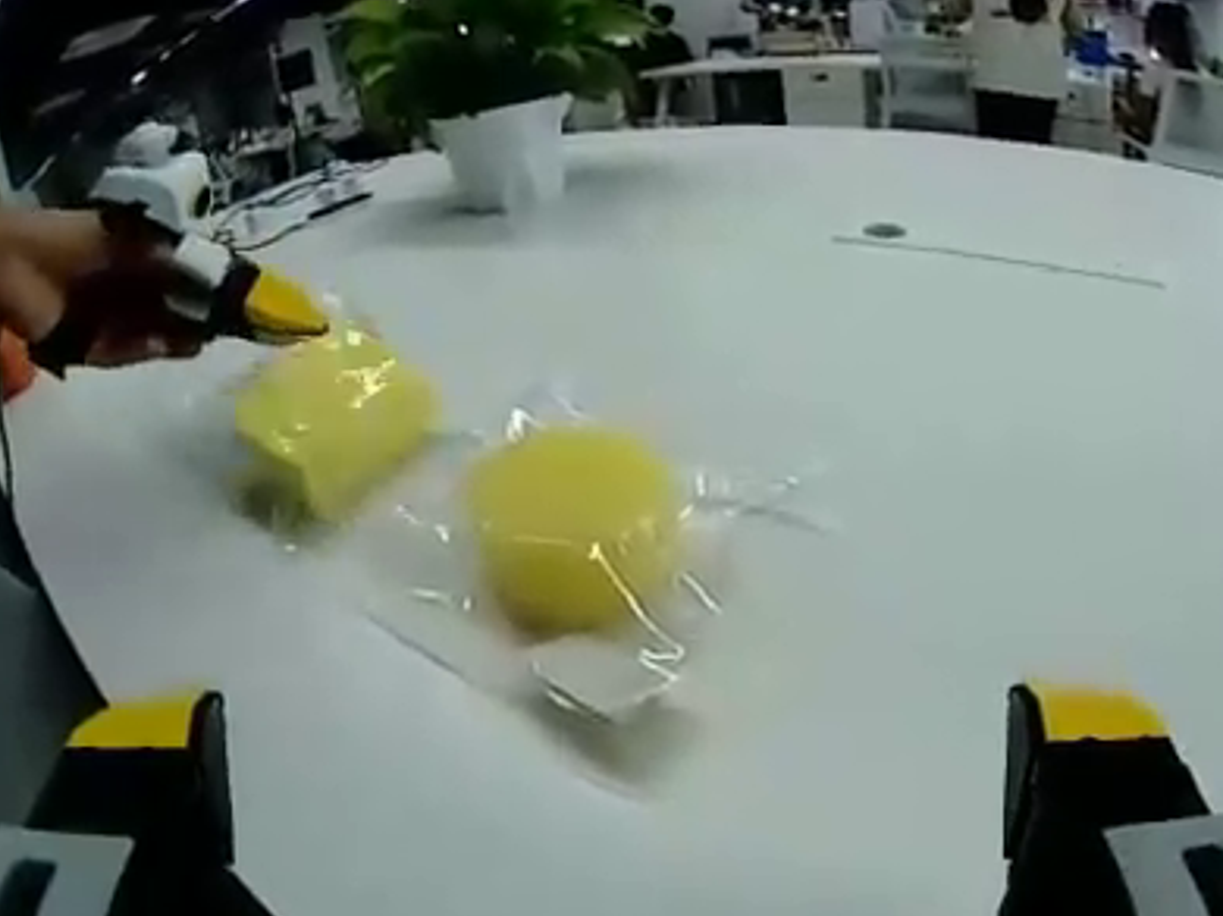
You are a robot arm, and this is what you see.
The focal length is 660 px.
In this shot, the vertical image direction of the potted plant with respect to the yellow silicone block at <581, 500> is up.
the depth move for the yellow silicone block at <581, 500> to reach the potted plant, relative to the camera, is farther
